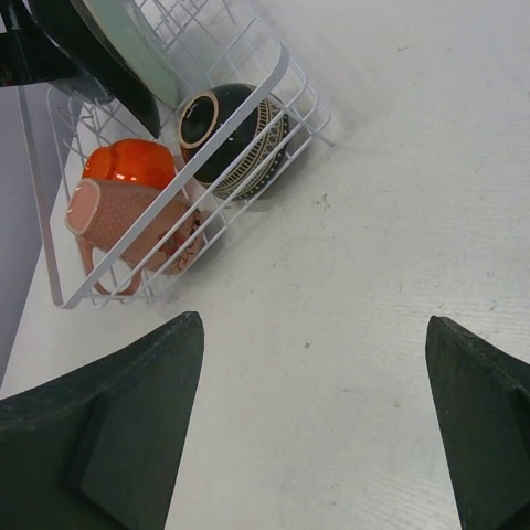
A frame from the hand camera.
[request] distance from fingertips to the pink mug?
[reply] Roughly 32.0 cm.
